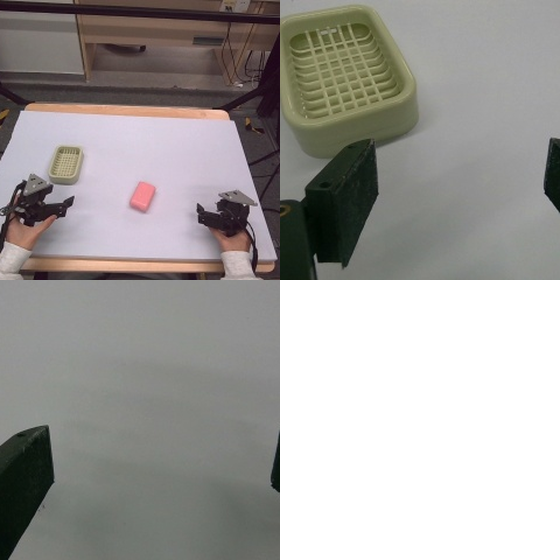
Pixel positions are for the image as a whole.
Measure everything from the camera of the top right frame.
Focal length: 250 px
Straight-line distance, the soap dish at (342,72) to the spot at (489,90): 4.7 inches.
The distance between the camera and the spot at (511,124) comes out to 7.5 inches.
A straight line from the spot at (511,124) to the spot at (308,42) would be 7.0 inches long.
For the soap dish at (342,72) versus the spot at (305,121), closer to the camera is the spot at (305,121).
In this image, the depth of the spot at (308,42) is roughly 8.5 inches.
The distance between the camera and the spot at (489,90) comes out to 8.3 inches.
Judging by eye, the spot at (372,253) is 5.5 inches from the camera.
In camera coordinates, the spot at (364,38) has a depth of 8.6 inches.
